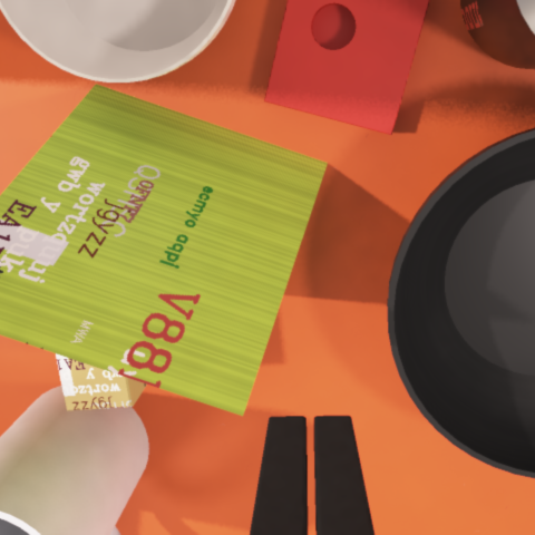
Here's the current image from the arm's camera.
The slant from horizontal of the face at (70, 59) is 81°.
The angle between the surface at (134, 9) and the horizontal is 0°.
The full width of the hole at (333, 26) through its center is 20 mm.
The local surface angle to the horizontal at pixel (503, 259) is 0°.
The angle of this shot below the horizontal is 73°.
